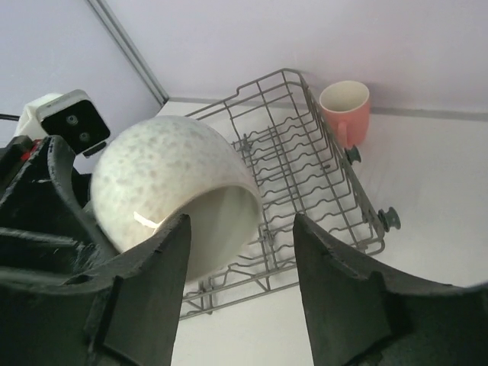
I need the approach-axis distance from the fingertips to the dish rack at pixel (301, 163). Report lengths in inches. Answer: Roughly 12.3 in.
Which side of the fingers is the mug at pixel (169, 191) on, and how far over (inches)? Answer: Around 1.4 in to the left.
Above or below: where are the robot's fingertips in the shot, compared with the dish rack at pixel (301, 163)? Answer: The robot's fingertips appear below the dish rack at pixel (301, 163) in the shot.
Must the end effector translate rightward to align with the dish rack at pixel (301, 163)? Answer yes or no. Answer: Yes.
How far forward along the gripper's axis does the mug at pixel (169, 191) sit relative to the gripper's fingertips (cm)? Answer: Something like 0.7 cm.
